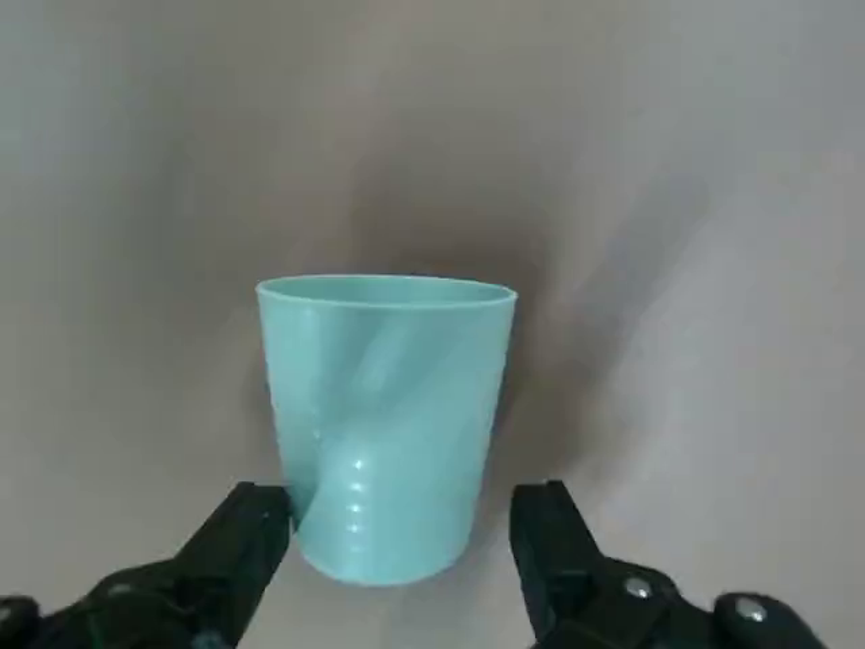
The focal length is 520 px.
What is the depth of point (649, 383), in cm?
18.0
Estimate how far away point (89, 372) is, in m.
0.207
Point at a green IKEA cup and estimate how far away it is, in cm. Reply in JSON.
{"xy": [385, 364], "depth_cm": 12.7}
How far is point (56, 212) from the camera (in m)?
0.206
